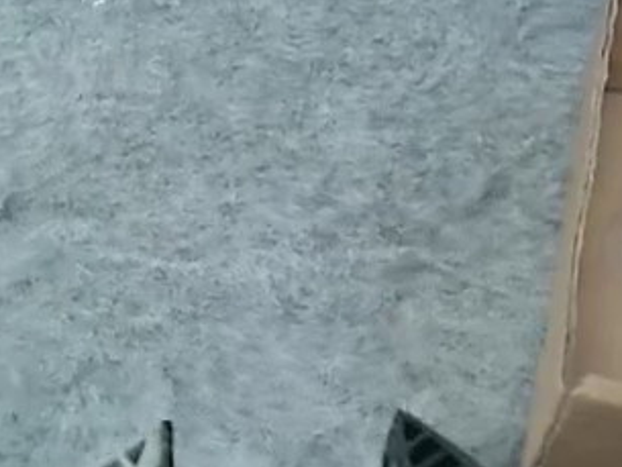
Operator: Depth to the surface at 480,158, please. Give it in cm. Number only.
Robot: 27
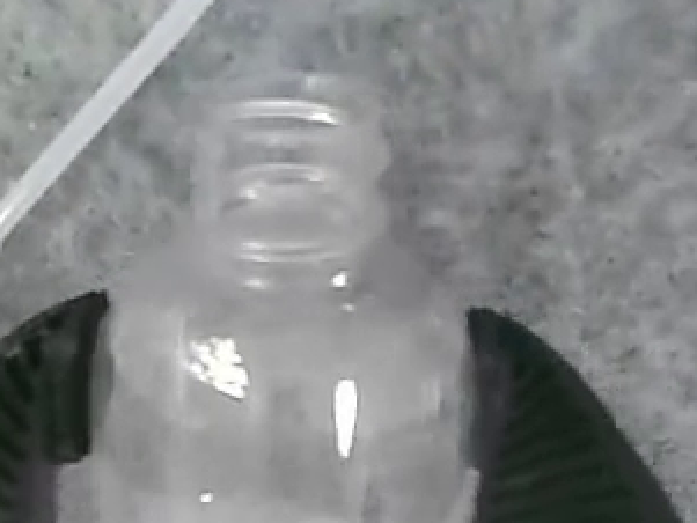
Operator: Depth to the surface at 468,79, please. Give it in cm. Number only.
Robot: 13
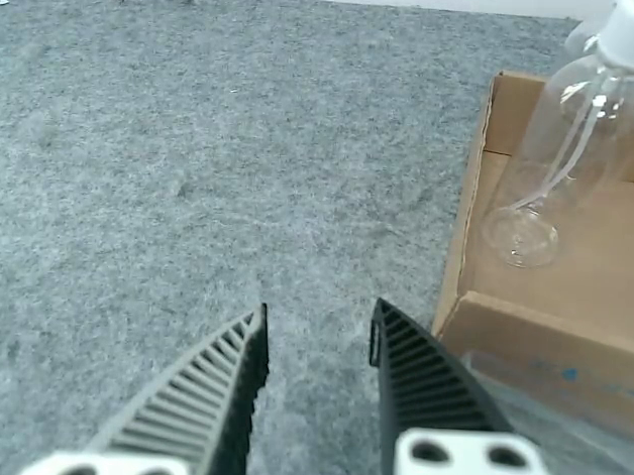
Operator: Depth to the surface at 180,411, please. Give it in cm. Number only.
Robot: 9
